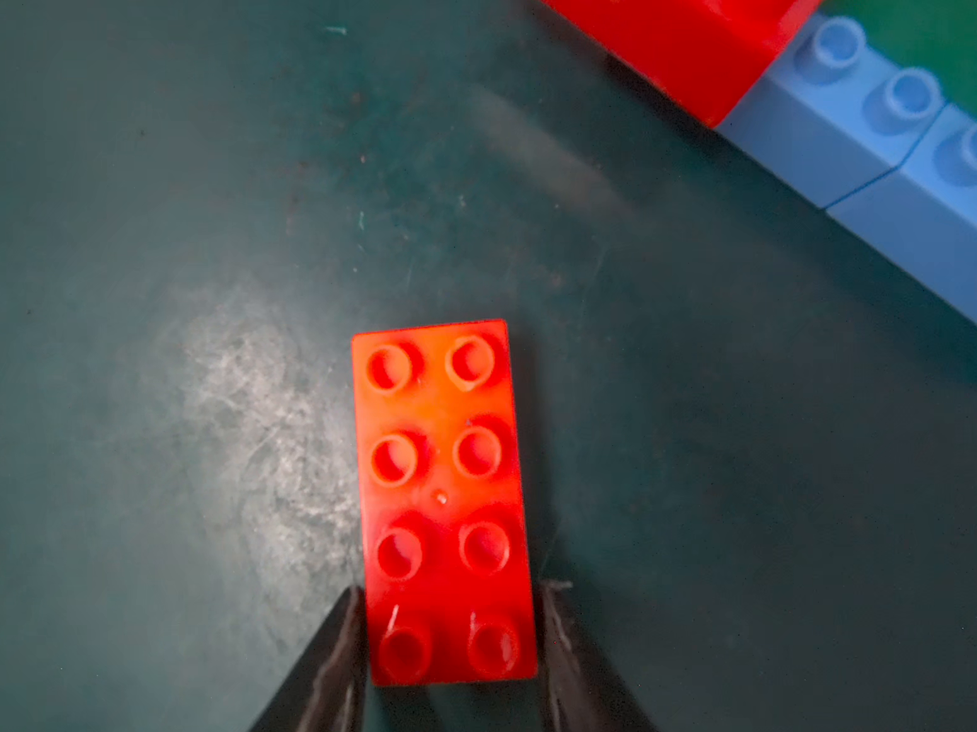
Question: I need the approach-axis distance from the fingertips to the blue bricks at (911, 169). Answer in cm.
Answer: roughly 3.1cm

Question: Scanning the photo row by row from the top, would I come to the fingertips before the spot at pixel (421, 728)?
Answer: yes

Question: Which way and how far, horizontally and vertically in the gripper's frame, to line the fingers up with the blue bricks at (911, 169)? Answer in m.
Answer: 0.094m right and 0.084m up

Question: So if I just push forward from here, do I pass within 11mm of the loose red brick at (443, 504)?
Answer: no

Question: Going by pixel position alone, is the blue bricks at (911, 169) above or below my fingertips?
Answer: above

